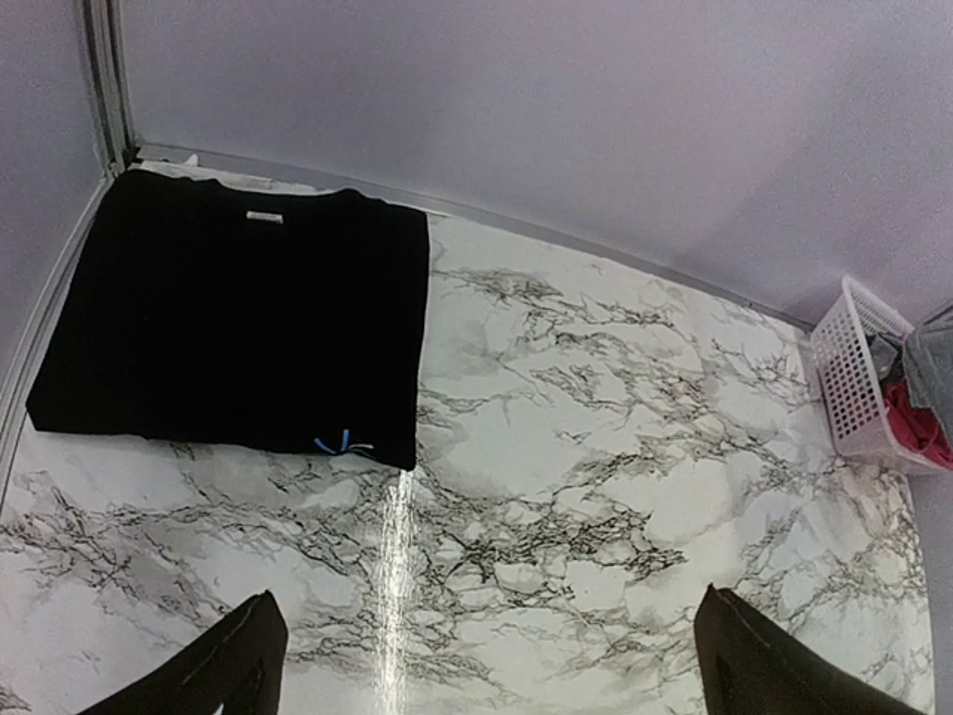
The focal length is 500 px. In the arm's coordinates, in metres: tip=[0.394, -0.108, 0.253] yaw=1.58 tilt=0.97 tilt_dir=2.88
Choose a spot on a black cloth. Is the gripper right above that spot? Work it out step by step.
Black cloth: at (213, 326)
Spot straight below the gripper: (356, 614)
Error right in the image ≈ -0.124 m
Error up in the image ≈ 0.180 m
Image right, in the arm's axes = (cos(yaw), sin(yaw)) = (cos(1.58), sin(1.58)) = (-0.009, 1.000)
Image up, in the arm's axes = (-sin(yaw), cos(yaw)) = (-1.000, -0.009)
Move = error right · image right + error up · image up = -0.124 · (-0.009, 1.000) + 0.180 · (-1.000, -0.009) = (-0.179, -0.126) m
Target = tip + move = (0.394, -0.108) + (-0.179, -0.126) = (0.215, -0.234) m
Distance to move = √((-0.179)² + (-0.126)²) = 0.219 m
Lined up (within 0.02 m)? 0.219 ≥ 0.02, so no
